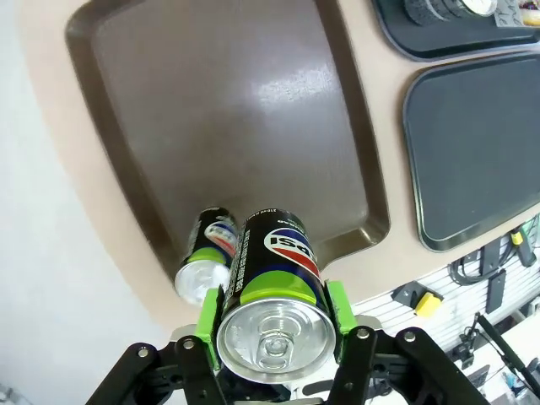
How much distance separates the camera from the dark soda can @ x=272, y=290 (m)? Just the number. 0.113
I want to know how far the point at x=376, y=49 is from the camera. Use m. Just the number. 0.303
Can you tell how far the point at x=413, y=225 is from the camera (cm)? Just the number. 39.5
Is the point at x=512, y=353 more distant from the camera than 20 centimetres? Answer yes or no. yes
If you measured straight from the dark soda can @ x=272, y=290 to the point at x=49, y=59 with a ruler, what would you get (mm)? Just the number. 375
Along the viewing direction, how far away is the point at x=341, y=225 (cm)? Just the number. 38.4
